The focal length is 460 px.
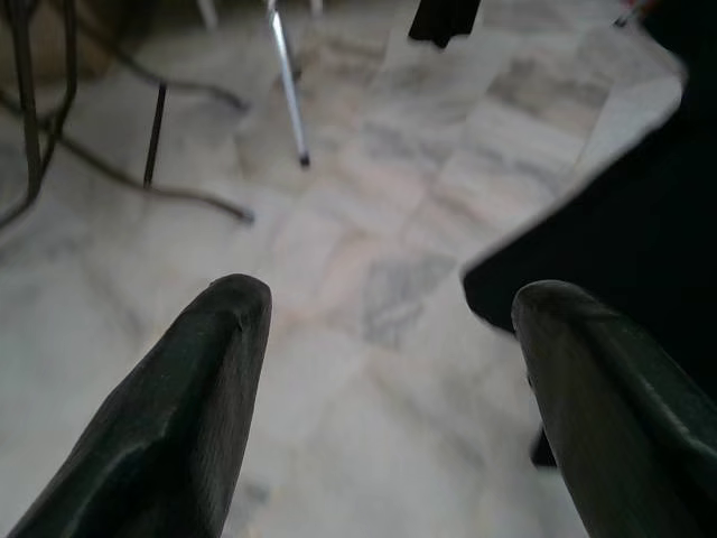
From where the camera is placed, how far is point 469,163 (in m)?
1.077

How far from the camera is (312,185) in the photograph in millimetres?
1071

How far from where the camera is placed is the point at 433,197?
1018 mm

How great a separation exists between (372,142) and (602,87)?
0.652 meters

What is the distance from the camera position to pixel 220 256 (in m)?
0.958

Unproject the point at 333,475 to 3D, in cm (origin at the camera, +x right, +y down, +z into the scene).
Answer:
(-4.3, 32.6, 69.8)

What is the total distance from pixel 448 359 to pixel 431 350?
0.034 m

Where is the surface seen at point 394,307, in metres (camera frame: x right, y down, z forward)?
(0.065, 0.079, 0.867)

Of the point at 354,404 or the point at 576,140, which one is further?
the point at 576,140

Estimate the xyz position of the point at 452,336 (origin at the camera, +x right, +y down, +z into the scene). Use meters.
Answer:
(0.167, 0.130, 0.828)

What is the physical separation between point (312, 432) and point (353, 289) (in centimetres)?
28.1

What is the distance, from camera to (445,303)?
0.865 m

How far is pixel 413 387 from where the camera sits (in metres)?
0.778

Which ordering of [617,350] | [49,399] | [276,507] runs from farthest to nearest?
[49,399] → [276,507] → [617,350]

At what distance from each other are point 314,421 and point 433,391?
0.680 feet

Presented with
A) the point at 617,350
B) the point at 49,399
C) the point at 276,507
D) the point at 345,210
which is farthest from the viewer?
the point at 345,210

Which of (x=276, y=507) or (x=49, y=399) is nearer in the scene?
(x=276, y=507)

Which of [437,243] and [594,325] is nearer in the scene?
[594,325]

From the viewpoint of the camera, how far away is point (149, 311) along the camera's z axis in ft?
2.906

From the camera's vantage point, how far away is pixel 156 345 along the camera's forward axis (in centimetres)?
6.8

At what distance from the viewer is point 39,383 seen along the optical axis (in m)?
0.822

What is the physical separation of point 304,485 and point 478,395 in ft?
1.047

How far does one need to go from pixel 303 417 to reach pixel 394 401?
157mm
